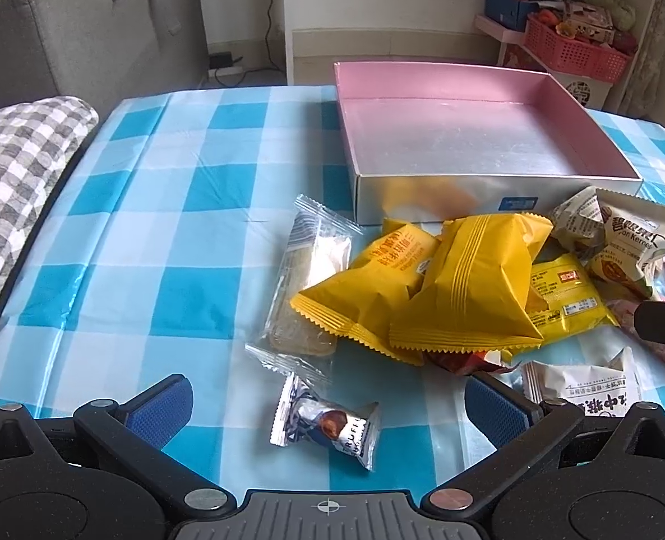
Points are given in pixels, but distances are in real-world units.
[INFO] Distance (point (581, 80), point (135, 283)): 1211 millimeters
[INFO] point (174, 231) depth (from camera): 298 millimeters
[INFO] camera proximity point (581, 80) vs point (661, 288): Point (661, 288)
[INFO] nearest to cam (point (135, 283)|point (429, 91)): Point (135, 283)
